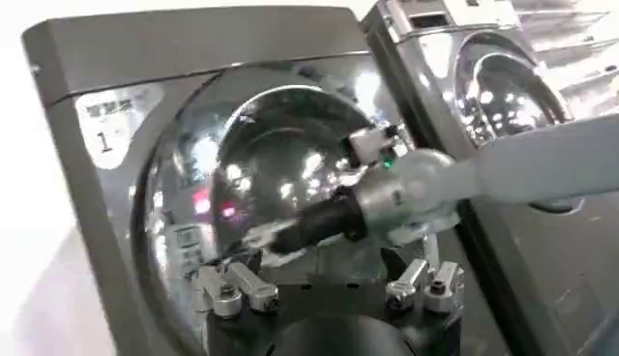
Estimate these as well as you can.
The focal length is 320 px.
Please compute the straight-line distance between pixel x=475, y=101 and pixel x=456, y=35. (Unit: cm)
20.5 cm
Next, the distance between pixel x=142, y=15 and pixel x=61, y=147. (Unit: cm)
26.1 cm
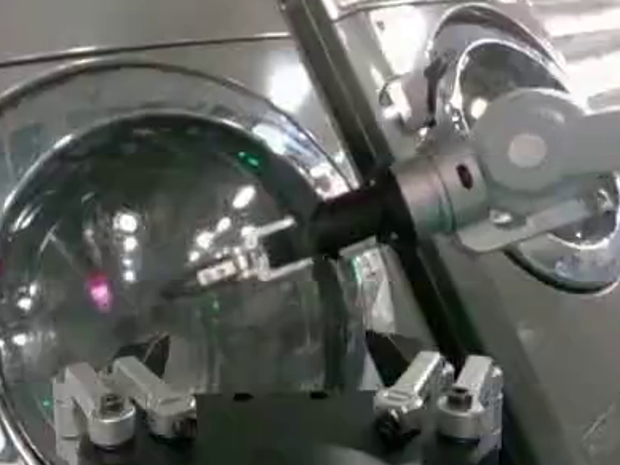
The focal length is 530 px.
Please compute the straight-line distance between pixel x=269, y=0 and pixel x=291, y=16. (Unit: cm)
13.8 cm
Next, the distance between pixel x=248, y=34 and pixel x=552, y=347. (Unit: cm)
68.4 cm
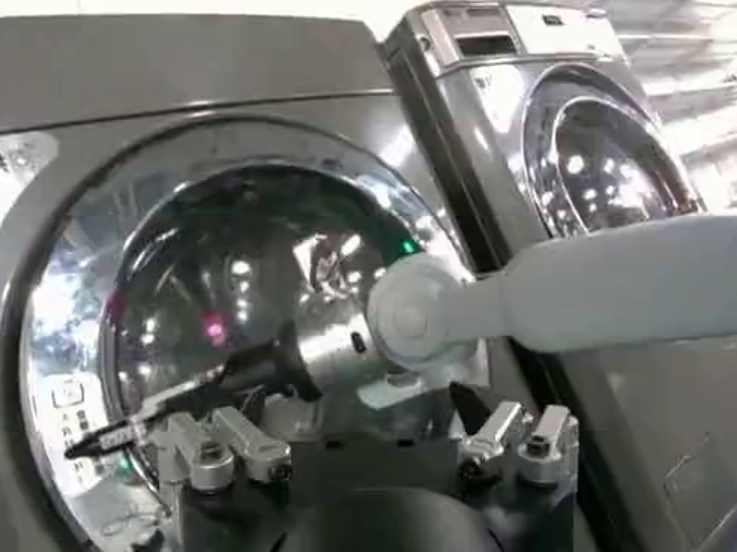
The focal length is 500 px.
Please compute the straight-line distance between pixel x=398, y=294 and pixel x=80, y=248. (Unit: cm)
32.0 cm
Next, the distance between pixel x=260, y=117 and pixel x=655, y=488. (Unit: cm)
82.4 cm
